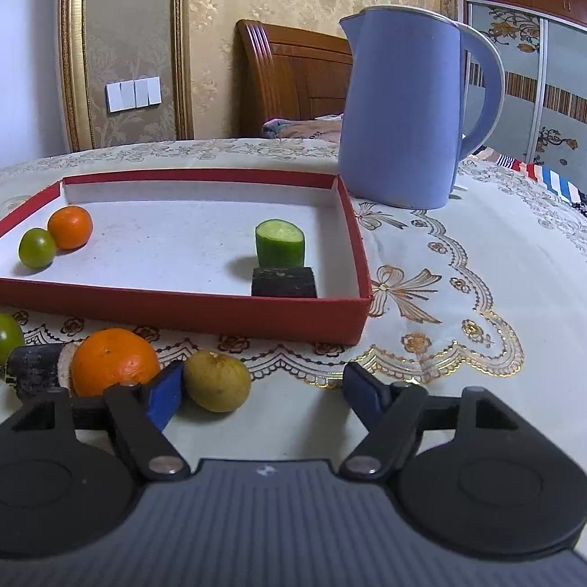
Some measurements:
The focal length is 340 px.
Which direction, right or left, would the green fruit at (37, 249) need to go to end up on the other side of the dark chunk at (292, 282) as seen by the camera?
right
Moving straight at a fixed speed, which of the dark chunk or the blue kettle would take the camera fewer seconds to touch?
the dark chunk
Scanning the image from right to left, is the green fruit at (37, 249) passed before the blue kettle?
no
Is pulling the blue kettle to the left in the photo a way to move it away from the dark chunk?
no
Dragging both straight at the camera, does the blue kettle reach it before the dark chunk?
no
